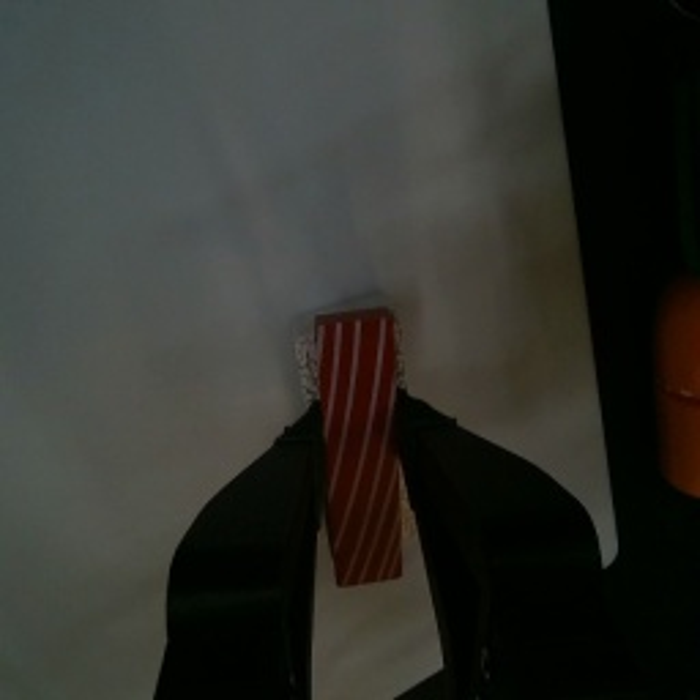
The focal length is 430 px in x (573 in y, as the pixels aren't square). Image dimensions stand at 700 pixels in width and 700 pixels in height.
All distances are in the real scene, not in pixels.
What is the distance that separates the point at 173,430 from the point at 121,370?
2.2 centimetres

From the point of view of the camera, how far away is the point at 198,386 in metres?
0.14

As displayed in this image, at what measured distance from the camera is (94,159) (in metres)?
0.12

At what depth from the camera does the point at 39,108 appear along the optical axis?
11.9cm

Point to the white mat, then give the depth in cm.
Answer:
(244, 192), 13.0 cm

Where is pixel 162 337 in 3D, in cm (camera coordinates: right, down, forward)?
(-6.1, -0.4, 13.8)

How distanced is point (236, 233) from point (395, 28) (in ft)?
0.21

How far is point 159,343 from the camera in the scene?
139mm

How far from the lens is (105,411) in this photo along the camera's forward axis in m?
0.14

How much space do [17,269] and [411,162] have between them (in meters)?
0.12

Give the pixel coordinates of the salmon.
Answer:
[362, 438]

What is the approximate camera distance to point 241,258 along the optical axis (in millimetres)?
135

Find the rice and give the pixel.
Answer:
(310, 356)

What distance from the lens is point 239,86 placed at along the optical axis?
0.404 ft

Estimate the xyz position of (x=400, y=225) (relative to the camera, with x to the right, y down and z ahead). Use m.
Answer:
(0.016, -0.031, 0.139)

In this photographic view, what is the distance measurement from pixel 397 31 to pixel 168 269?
0.287 ft

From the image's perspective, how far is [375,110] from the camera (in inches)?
5.09
